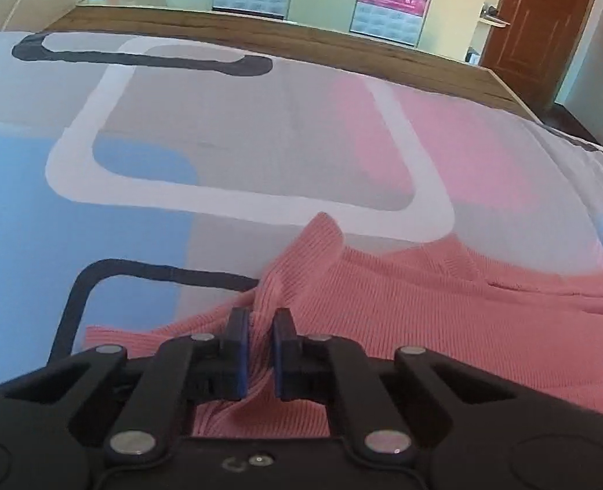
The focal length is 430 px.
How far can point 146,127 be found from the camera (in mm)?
261

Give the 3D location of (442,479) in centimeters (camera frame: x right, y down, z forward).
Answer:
(2.1, 3.4, 5.4)

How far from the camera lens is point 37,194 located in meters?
0.20

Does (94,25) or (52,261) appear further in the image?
(94,25)

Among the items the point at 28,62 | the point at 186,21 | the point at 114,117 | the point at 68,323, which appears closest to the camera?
the point at 68,323

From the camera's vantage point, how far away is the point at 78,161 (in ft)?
0.73

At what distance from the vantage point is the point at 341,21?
2.10 metres

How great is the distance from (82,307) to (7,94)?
212 mm

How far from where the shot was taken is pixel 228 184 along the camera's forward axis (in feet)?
0.78

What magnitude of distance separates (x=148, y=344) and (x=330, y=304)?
0.07 m

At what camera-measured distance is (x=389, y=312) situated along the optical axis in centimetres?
18.1

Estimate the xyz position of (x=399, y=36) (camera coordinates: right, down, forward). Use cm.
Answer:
(57.4, -115.3, 218.0)

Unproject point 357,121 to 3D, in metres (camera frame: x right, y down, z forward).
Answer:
(0.044, -0.095, 0.323)

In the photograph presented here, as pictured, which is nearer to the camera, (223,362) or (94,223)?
(223,362)

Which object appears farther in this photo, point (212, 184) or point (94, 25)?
point (94, 25)

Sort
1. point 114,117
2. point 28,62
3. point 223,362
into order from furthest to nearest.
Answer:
point 28,62 > point 114,117 > point 223,362

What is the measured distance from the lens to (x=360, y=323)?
0.17m

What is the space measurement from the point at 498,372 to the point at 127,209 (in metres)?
0.19

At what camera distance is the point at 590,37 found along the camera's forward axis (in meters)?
2.57

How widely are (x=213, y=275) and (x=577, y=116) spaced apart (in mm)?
3641

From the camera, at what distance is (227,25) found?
1.52 meters

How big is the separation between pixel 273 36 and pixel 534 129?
134.2cm

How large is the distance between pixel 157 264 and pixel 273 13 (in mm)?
2231
